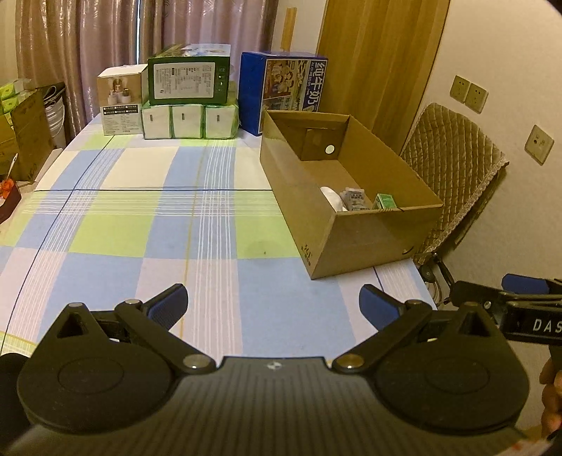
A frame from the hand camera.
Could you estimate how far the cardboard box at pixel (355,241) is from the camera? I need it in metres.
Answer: about 0.343 metres
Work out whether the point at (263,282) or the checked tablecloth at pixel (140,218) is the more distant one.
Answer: the checked tablecloth at pixel (140,218)
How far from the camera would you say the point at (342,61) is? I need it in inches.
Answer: about 29.9 inches
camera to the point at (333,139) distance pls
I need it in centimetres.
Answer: about 61.3 centimetres
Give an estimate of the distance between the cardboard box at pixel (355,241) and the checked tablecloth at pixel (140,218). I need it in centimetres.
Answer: about 36.0 centimetres
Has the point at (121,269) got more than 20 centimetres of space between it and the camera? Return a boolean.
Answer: true
